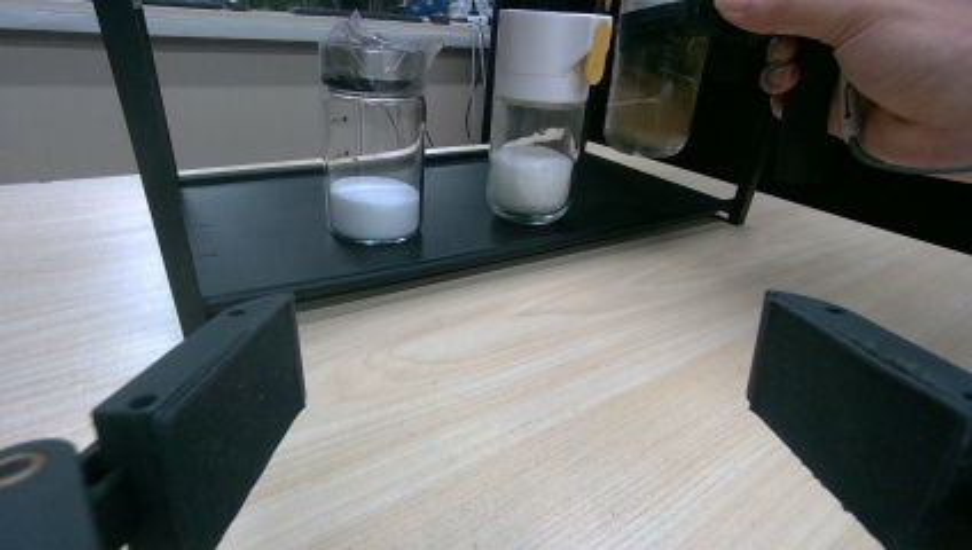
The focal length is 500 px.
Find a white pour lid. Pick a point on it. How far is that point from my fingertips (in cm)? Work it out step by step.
Where the fingertips would meet: at (531, 303), depth ≈ 11.2 cm
White pour lid: at (551, 42), depth ≈ 27.6 cm
Ahead = object depth − fingertip depth = 27.6 − 11.2 = 16.4 cm
Right of the fingertips ≈ 2.7 cm
Down from the fingertips ≈ -13.6 cm
Straight-line distance = √(ahead² + right² + down²) = √(16.4² + 2.7² + (-13.6)²) = 21.5 cm
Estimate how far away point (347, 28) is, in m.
0.263
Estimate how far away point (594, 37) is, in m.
0.273
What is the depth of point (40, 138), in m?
1.222
